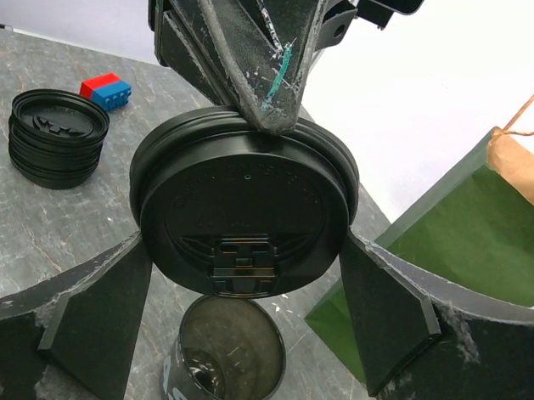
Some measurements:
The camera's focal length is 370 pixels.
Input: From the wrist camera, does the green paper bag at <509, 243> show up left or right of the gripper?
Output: right
